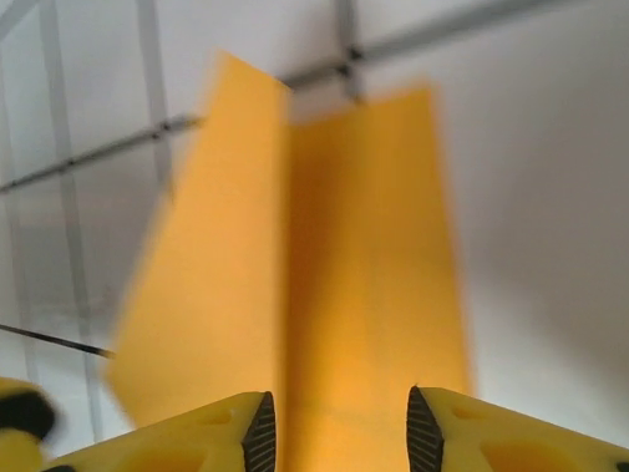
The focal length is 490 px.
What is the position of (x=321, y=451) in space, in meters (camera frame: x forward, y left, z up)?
(0.154, -0.002, -0.067)

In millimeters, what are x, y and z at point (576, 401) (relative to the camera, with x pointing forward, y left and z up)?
(101, -55, -35)

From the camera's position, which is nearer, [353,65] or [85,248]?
[353,65]

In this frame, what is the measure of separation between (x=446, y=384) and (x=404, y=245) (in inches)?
1.41

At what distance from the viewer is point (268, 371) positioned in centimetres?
13.5

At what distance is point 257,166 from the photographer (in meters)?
0.12

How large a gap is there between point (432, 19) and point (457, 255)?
0.184ft

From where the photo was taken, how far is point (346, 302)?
140mm

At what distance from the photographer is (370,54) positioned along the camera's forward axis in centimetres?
12.7

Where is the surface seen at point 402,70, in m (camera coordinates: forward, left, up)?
(0.121, -0.022, 0.041)

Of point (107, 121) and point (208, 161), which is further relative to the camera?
point (107, 121)

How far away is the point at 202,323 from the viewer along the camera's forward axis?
0.13 meters

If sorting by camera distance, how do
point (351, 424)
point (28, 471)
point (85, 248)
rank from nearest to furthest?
point (28, 471) → point (351, 424) → point (85, 248)

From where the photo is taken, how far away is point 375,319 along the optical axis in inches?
5.29

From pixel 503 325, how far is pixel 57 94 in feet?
0.84

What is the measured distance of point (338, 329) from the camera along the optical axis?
14.4 cm

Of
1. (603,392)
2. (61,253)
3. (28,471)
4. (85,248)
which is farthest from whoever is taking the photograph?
(61,253)

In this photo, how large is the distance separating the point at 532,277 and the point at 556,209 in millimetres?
15

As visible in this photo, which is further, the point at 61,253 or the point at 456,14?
the point at 61,253

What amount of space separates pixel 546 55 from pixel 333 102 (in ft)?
0.19

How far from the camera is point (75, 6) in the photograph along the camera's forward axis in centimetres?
24.1

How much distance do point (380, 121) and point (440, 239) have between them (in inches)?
1.35

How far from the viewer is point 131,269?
0.748ft
